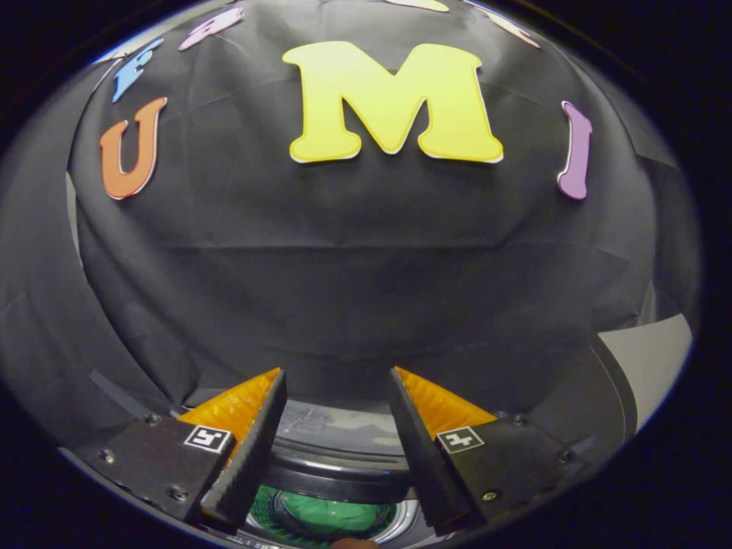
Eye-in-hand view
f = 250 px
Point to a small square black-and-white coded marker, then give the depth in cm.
[207, 438], 5.2 cm

